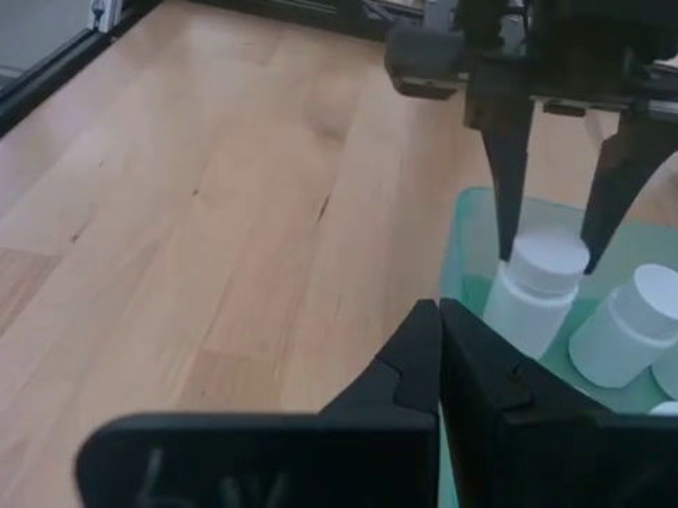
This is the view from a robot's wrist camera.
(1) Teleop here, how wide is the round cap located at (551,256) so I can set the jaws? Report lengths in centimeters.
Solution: 3.5 centimetres
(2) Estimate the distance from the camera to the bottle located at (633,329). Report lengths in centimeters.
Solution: 23.4 centimetres
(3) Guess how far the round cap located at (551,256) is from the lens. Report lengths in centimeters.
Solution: 21.3 centimetres
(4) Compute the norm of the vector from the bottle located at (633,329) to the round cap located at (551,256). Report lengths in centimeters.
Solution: 6.6 centimetres
